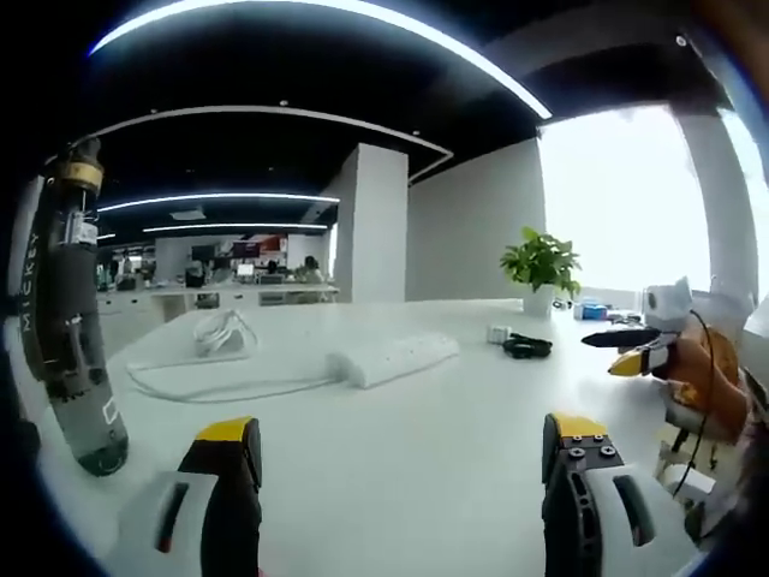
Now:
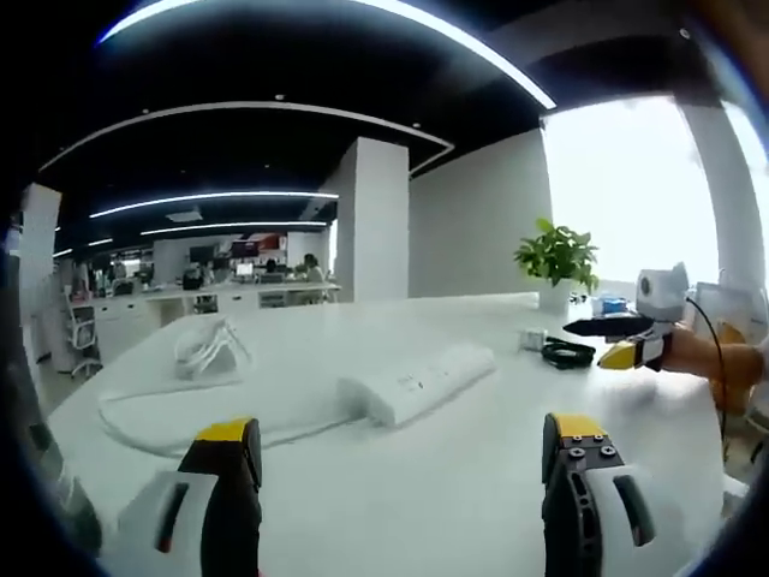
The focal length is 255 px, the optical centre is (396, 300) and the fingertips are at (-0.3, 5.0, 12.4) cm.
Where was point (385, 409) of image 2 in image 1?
[360, 375]
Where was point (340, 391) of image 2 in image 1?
[328, 362]
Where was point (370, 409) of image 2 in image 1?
[349, 375]
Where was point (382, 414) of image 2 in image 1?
[358, 378]
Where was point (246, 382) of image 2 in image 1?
[254, 357]
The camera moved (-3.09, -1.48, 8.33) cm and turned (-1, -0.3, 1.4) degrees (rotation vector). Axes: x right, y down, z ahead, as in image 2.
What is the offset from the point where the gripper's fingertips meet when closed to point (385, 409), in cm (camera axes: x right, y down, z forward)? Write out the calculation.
Same point in image 1: (360, 375)
Lens distortion: too large to triangulate
Depth ≈ 22.5 cm
Right of the camera ≈ -1.1 cm
Down from the camera ≈ 10.3 cm
Offset = (right, down, depth) − fingertips = (-1.1, 10.3, 22.5) − (-0.3, 5.0, 12.4) = (-0.8, 5.3, 10.1) cm
Between the fingers? no
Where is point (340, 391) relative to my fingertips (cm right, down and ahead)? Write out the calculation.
Same point in image 1: (328, 362)
Lens distortion: too large to triangulate
Depth ≈ 28.2 cm
Right of the camera ≈ -6.6 cm
Down from the camera ≈ 10.7 cm
Offset = (right, down, depth) − fingertips = (-6.6, 10.7, 28.2) − (-0.3, 5.0, 12.4) = (-6.3, 5.7, 15.8) cm
Between the fingers? no
